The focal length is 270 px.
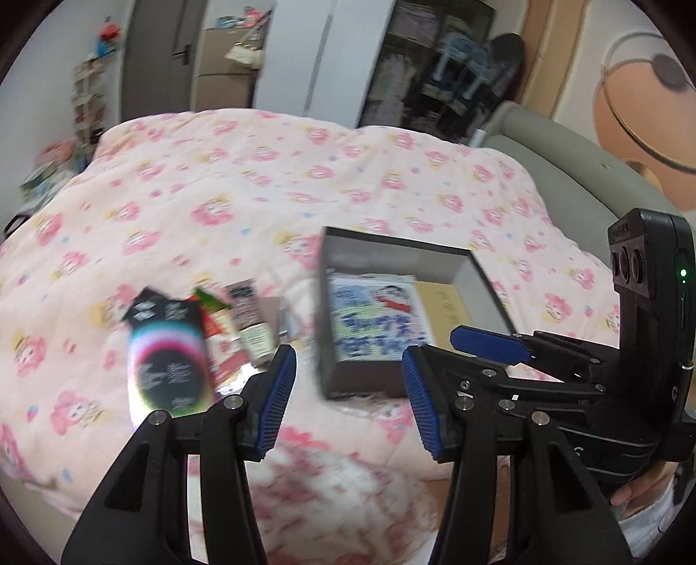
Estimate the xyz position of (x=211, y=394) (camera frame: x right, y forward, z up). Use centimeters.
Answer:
(-15.3, 25.8, -12.7)

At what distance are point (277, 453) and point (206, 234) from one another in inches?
16.30

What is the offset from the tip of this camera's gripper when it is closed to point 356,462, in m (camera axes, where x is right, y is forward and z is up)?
(0.010, 0.073, -0.129)

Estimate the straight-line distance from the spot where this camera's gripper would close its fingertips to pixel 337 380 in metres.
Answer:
0.17

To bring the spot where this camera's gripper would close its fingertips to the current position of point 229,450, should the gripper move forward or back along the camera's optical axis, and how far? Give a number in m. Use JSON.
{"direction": "back", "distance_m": 0.076}

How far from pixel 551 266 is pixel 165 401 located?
0.86m

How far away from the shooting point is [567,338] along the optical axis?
13.0cm

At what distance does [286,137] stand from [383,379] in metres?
0.81

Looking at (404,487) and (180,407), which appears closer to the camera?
(404,487)

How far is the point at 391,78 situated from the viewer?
148.8 centimetres

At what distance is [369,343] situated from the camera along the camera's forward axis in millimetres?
356

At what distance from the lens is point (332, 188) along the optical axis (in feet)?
2.38

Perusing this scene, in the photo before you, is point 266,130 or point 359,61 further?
point 359,61

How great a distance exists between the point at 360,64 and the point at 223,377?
195.4 centimetres

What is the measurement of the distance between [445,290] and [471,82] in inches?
79.63

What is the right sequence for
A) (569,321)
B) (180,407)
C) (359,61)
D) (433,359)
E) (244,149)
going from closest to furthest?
(433,359)
(180,407)
(569,321)
(244,149)
(359,61)

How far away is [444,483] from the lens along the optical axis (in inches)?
10.13

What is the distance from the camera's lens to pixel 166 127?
68.1 cm

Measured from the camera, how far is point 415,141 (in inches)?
34.71

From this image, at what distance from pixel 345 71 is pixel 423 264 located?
1690 millimetres

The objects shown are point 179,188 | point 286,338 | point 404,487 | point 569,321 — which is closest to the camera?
point 404,487

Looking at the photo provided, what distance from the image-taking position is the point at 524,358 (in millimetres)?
139

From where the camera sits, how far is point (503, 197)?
2.594 feet

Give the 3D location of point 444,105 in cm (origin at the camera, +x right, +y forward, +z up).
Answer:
(77.1, 164.0, 138.5)

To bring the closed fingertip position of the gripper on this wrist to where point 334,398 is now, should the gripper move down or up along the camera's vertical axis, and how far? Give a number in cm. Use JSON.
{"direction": "down", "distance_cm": 11.1}

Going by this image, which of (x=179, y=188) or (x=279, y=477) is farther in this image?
(x=179, y=188)

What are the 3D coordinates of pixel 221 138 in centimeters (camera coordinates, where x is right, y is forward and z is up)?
(-40.5, 70.5, 47.1)
